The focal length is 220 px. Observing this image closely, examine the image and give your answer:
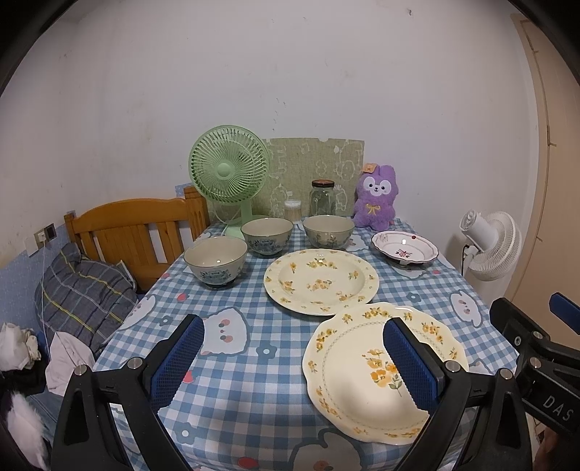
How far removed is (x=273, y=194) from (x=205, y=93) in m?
0.45

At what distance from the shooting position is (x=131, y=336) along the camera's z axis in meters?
0.29

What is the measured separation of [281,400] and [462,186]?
3.167ft

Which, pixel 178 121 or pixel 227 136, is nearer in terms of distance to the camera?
pixel 227 136

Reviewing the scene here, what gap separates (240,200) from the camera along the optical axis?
0.57 metres

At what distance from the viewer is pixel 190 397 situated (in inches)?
8.33

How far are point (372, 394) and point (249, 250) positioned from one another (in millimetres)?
447

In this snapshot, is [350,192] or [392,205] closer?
[392,205]

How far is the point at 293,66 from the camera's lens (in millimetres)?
539

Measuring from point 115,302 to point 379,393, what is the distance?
3.121 feet

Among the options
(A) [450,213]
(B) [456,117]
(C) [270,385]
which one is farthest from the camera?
(A) [450,213]

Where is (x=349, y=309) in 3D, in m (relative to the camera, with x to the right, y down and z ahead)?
(0.083, 0.081, 0.309)

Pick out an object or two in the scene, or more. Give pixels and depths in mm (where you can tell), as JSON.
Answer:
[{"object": "checked cartoon tablecloth", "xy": [232, 347], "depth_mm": 293}, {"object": "purple plush rabbit", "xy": [375, 198], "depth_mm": 640}, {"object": "plaid pillow", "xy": [83, 293]}]

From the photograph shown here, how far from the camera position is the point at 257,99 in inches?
23.60

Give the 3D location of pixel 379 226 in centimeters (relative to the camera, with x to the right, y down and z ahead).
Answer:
(27.3, -8.4, 65.8)

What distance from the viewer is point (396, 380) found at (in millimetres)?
223

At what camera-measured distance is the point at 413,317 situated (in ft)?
0.95

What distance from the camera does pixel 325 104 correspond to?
0.60 m
